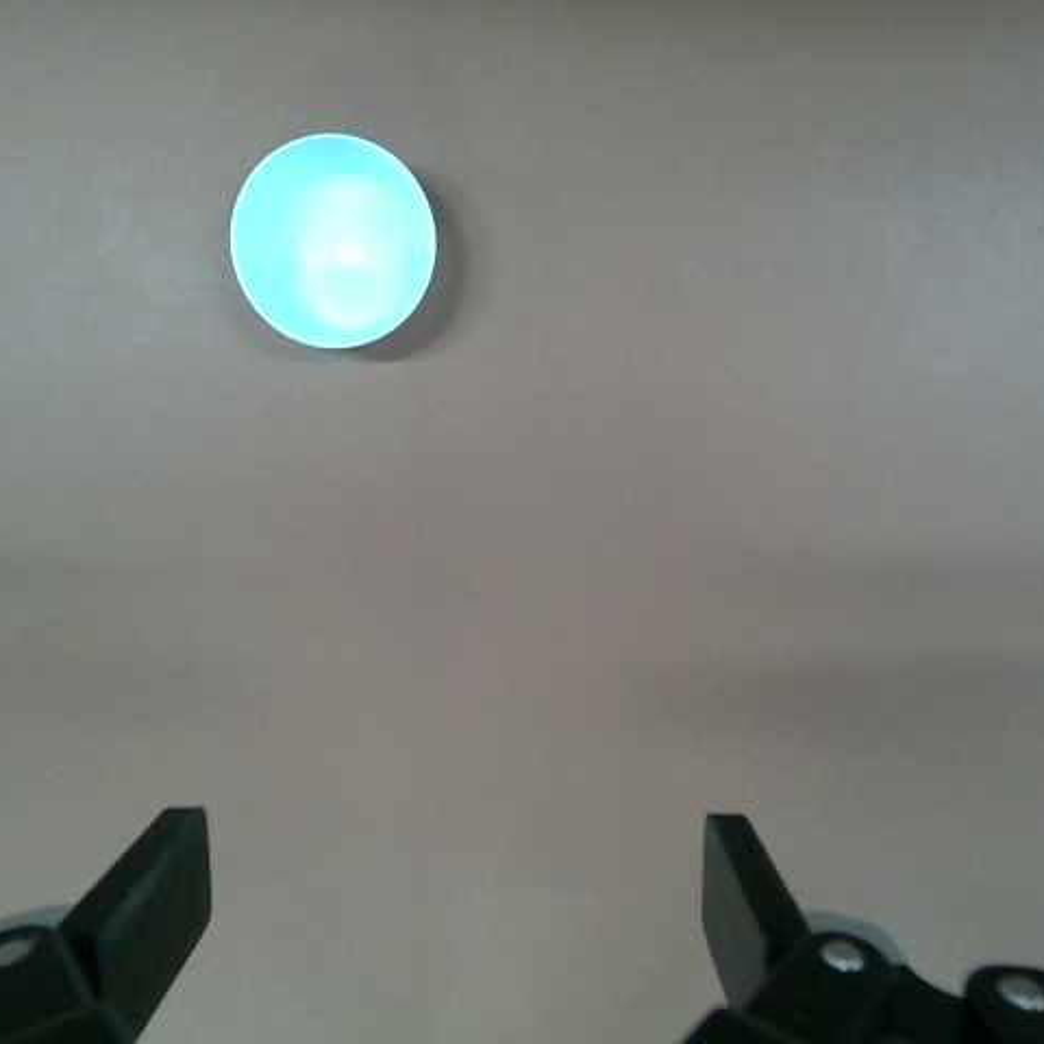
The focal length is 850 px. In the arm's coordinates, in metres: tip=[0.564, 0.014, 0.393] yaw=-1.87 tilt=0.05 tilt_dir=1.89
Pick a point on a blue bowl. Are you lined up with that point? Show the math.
Blue bowl: at (333, 238)
Where the gripper would land: (524, 529)
Gap right in the picture ~ -0.117 m
Gap up in the picture ~ 0.185 m
Picture right, in the arm's axes = (cos(yaw), sin(yaw)) = (cos(-1.87), sin(-1.87)) = (-0.295, -0.956)
Picture up, in the arm's axes = (-sin(yaw), cos(yaw)) = (0.956, -0.295)
Move = gap right * picture right + gap up * picture up = -0.117 * (-0.295, -0.956) + 0.185 * (0.956, -0.295) = (0.211, 0.057) m
Goal = tip + move = (0.564, 0.014) + (0.211, 0.057) = (0.775, 0.071) m
Length of the move = sqrt(0.211**2 + 0.057**2) = 0.219 m
Lined up (within 0.02 m)? 0.219 >= 0.02, so no
